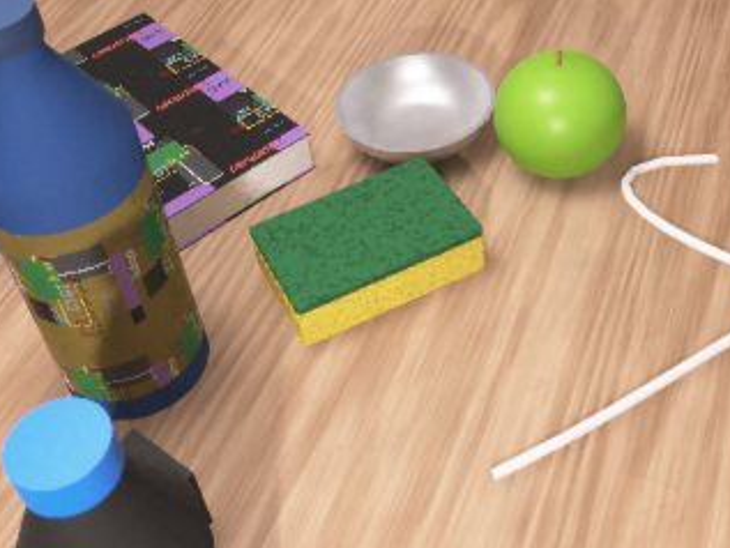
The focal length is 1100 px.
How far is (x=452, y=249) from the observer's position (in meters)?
0.537

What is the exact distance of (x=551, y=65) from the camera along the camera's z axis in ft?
1.833

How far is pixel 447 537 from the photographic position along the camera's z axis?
45.8 centimetres

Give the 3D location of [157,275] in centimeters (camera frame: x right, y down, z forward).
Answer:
(-8.9, 0.0, 47.5)

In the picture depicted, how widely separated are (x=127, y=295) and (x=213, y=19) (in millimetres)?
335

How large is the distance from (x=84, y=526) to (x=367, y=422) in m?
0.206

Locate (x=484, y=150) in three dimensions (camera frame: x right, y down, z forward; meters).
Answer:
(0.068, -0.070, 0.618)

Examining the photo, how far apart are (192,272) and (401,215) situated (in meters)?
0.117

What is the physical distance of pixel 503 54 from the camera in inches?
26.71

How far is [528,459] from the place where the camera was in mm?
473

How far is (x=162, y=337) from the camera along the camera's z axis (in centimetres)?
49.4

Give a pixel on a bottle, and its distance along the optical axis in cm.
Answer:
[77, 215], 42.7 cm

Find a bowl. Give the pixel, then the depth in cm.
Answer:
(415, 107), 64.6 cm

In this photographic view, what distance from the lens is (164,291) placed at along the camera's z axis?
1.584 feet

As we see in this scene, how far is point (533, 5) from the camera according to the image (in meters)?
0.711
